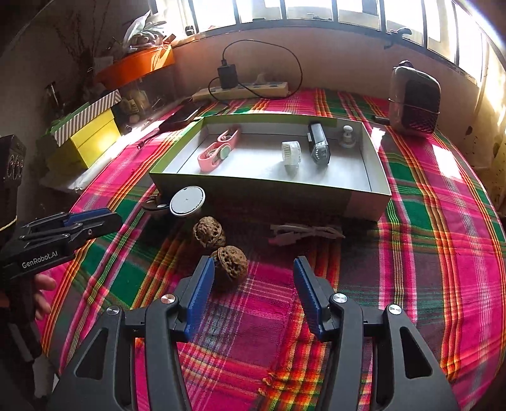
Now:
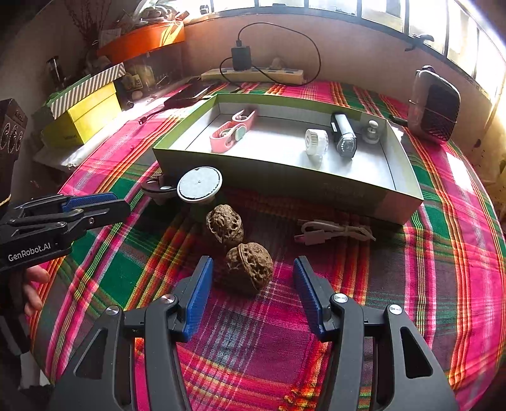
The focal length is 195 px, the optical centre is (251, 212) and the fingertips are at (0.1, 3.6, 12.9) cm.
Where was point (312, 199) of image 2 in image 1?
[285, 205]
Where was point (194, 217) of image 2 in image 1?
[186, 229]
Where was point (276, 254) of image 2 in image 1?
[252, 255]
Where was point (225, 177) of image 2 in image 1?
[210, 194]
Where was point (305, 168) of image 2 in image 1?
[278, 180]
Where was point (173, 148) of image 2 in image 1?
[166, 171]
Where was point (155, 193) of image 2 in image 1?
[153, 210]
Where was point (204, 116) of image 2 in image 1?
[193, 139]
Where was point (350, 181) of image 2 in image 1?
[319, 187]
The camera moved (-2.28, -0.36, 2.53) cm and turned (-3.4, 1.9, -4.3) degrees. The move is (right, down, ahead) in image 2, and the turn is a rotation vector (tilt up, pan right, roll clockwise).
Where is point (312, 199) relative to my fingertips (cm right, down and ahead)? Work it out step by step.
Match in image 1: (285, 205)
Lens distortion: small
Without the rotation = (285, 205) rotated by (3.4, -1.9, 4.3) degrees = (279, 196)
Parallax in x = 279 - 312 = -33 px
Pixels from centre = 279 - 251 = 28 px
Depth = (focal length * move right - pixels from centre * move ahead) / parallax = (195 * (-2.28) - 28 * 2.53) / (-33) = (-444.6 - 70.84) / (-33) = -515.44 / (-33) = 15.6 cm
Right of the camera ~ 5.1 cm
Down from the camera ~ -1.1 cm
Offset = (right, down, depth) - fingertips = (5.1, -1.1, 15.6) - (0.1, 3.6, 12.9) = (5.0, -4.7, 2.7) cm
Between the fingers? no
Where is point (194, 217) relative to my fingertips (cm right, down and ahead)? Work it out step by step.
Match in image 1: (186, 229)
Lens distortion: too large to triangulate
Depth by eye ~ 14.3 cm
Right of the camera = (x - centre x) * depth / focal length = (194 - 251) * 14.3 / 195 = -4.2 cm
Down from the camera = (y - centre y) * depth / focal length = (217 - 212) * 14.3 / 195 = 0.4 cm
Offset = (right, down, depth) - fingertips = (-4.2, 0.4, 14.3) - (0.1, 3.6, 12.9) = (-4.3, -3.2, 1.4) cm
Between the fingers? no
